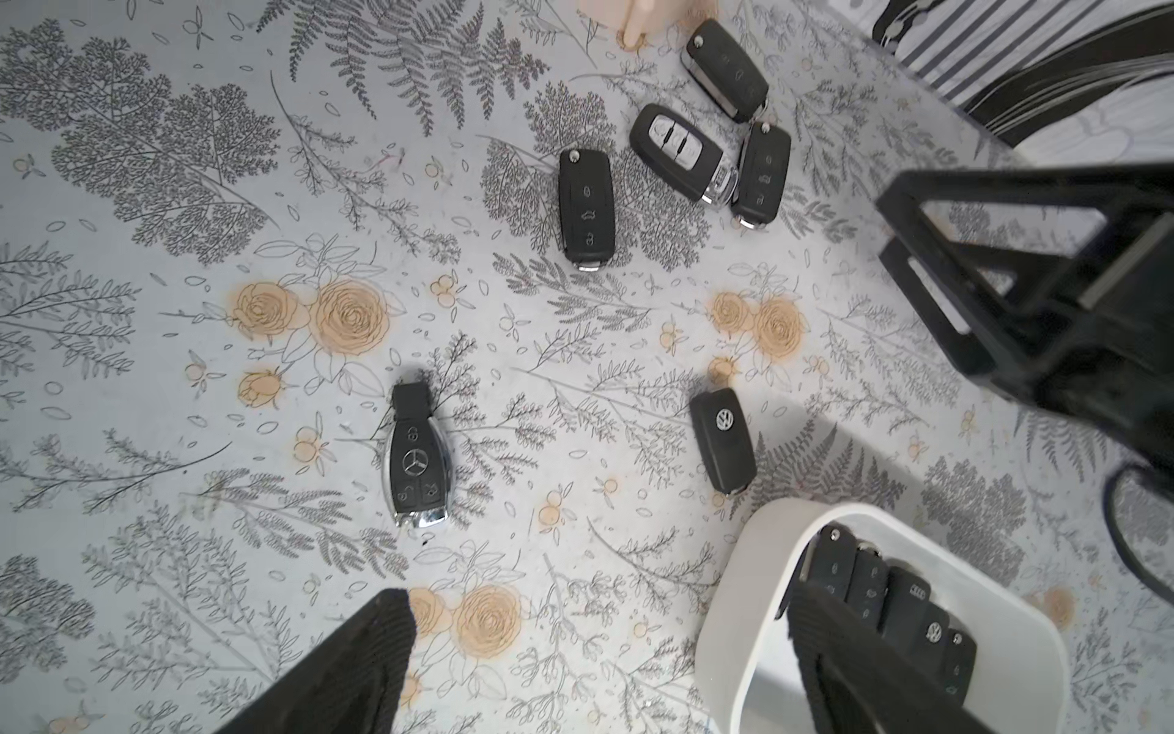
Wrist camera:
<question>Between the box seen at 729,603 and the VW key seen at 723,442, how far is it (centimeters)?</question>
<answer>About 9.1 cm.</answer>
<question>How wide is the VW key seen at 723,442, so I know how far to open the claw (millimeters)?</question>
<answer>Approximately 35 mm.</answer>
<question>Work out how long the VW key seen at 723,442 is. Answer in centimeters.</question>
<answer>Somewhere around 6.6 cm.</answer>
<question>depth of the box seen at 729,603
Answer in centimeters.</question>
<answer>It's roughly 25.4 cm from the lens.</answer>
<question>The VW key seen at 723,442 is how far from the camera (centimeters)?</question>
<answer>I'd estimate 27.1 cm.</answer>
